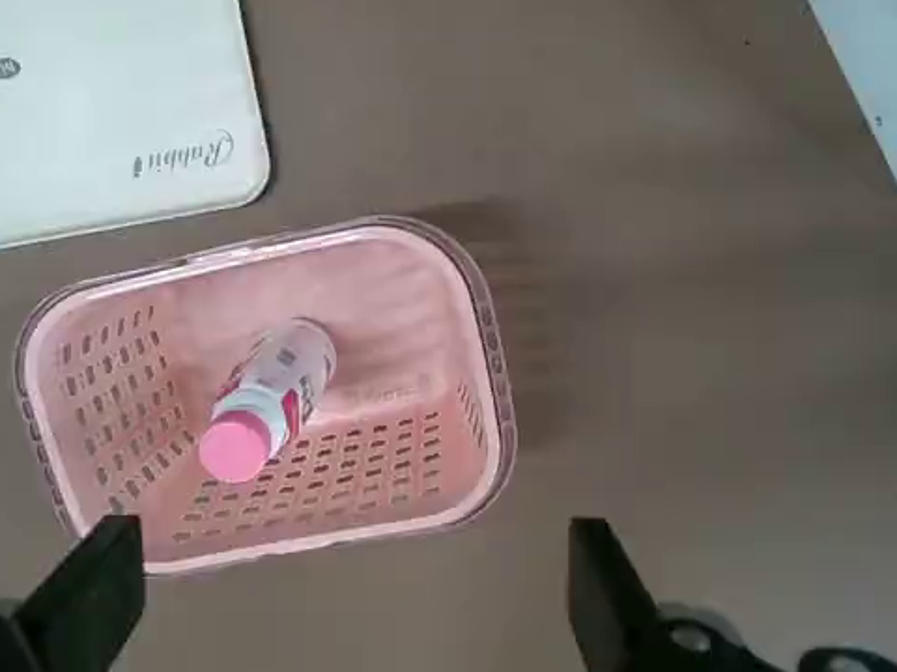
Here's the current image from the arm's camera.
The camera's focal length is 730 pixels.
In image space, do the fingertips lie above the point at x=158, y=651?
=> yes
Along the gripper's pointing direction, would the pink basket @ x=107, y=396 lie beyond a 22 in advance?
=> no
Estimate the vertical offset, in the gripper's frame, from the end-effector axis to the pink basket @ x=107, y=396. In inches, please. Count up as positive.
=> -2.7
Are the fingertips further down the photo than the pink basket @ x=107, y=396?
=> yes
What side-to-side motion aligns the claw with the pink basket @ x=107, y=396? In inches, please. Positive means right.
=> -8.1
